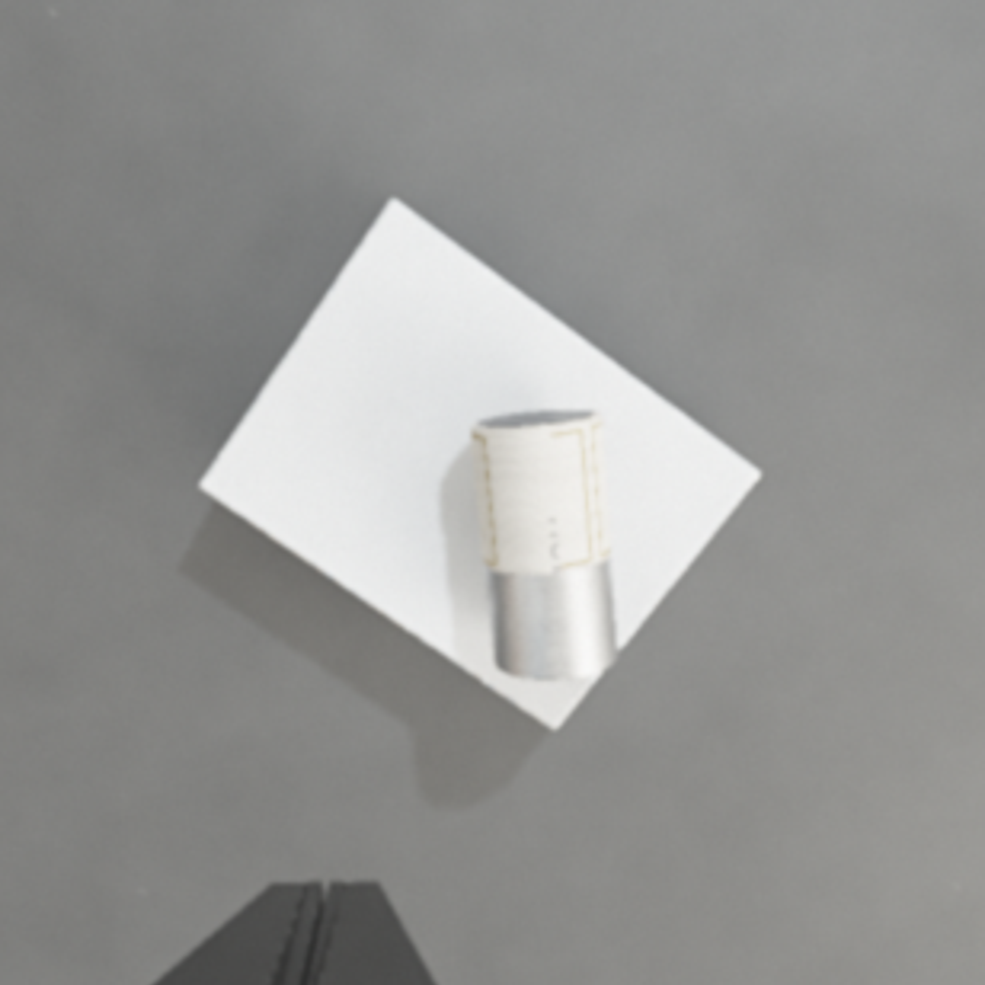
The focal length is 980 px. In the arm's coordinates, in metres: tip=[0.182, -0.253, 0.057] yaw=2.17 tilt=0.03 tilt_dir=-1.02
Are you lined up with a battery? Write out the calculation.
Battery: pixel (545, 542)
Spot straight below the gripper: (406, 624)
Error right in the image ≈ 0.028 m
Error up in the image ≈ 0.025 m
Image right, in the arm's axes = (cos(yaw), sin(yaw)) = (cos(2.17), sin(2.17)) = (-0.564, 0.826)
Image up, in the arm's axes = (-sin(yaw), cos(yaw)) = (-0.826, -0.564)
Move = error right × image right + error up × image up = 0.028 × (-0.564, 0.826) + 0.025 × (-0.826, -0.564) = (-0.036, 0.009) m
New position = tip + move = (0.182, -0.253) + (-0.036, 0.009) = (0.146, -0.244) m
Length of the move = √((-0.036)² + 0.009²) = 0.037 m
Lined up (within 0.02 m)? 0.037 ≥ 0.02, so no
